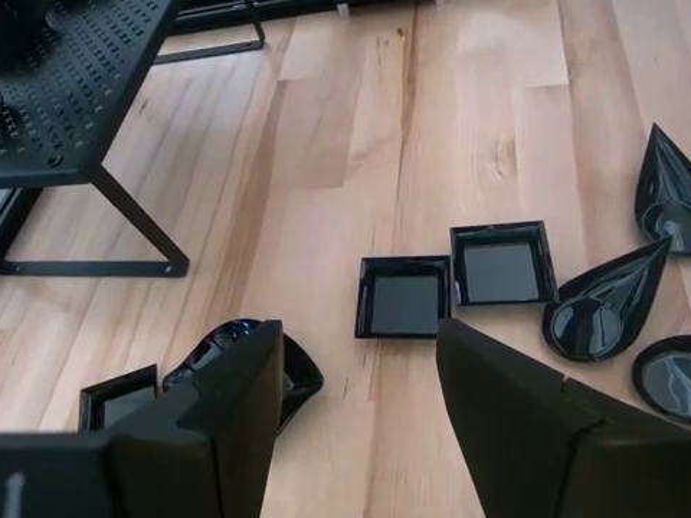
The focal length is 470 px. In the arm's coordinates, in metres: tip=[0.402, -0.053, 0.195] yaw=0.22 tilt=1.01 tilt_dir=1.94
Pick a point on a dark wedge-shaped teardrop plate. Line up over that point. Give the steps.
Dark wedge-shaped teardrop plate: pixel (595, 323)
Where the gripper would land: (419, 500)
Error right in the image ≈ 0.117 m
Error up in the image ≈ 0.089 m
Image right, in the arm's axes = (cos(yaw), sin(yaw)) = (cos(0.22), sin(0.22)) = (0.976, 0.218)
Image up, in the arm's axes = (-sin(yaw), cos(yaw)) = (-0.218, 0.976)
Move = error right × image right + error up × image up = 0.117 × (0.976, 0.218) + 0.089 × (-0.218, 0.976) = (0.095, 0.112) m
Target = tip + move = (0.402, -0.053) + (0.095, 0.112) = (0.497, 0.059) m
Length of the move = √(0.095² + 0.112²) = 0.147 m
Lined up before the move (within 0.02 m)? 0.147 ≥ 0.02, so no
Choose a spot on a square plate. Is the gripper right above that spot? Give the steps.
Square plate: pixel (402, 304)
Where the gripper would land: (419, 500)
Error right in the image ≈ 0.003 m
Error up in the image ≈ 0.120 m
Image right, in the arm's axes = (cos(yaw), sin(yaw)) = (cos(0.22), sin(0.22)) = (0.976, 0.218)
Image up, in the arm's axes = (-sin(yaw), cos(yaw)) = (-0.218, 0.976)
Move = error right × image right + error up × image up = 0.003 × (0.976, 0.218) + 0.120 × (-0.218, 0.976) = (-0.023, 0.118) m
Target = tip + move = (0.402, -0.053) + (-0.023, 0.118) = (0.379, 0.065) m
Length of the move = √((-0.023)² + 0.118²) = 0.120 m
Lined up (within 0.02 m)? 0.120 ≥ 0.02, so no
